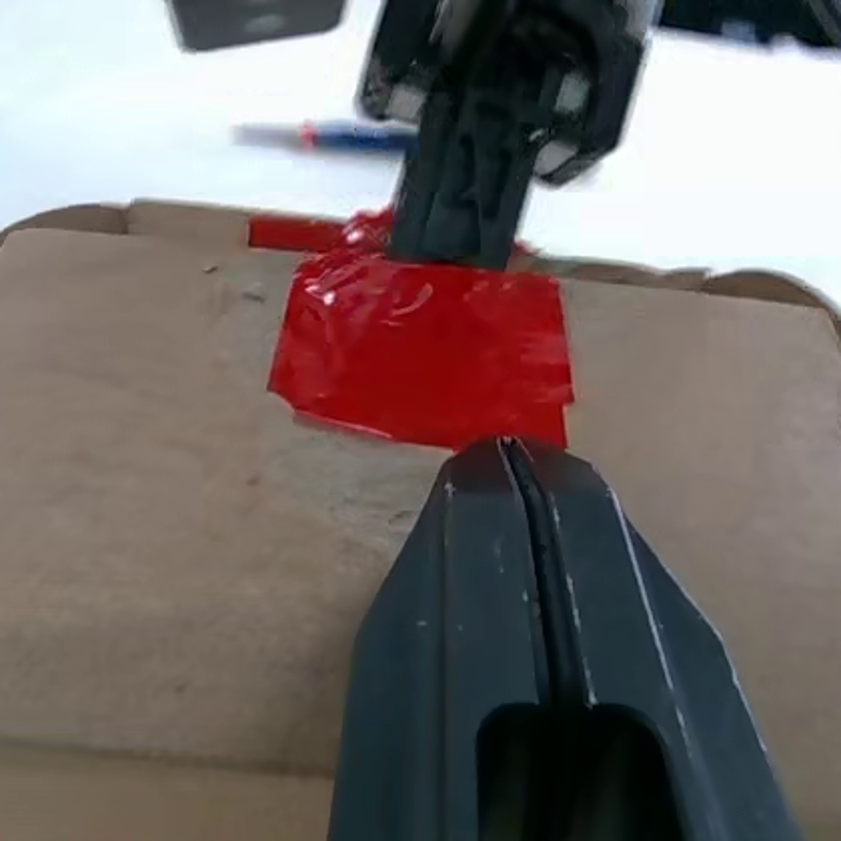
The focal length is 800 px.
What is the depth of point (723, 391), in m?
0.131
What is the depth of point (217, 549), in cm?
10.1
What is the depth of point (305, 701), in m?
0.085
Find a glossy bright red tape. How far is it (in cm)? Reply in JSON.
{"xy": [397, 351], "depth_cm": 12.6}
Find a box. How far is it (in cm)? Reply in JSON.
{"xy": [99, 571], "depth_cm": 9.7}
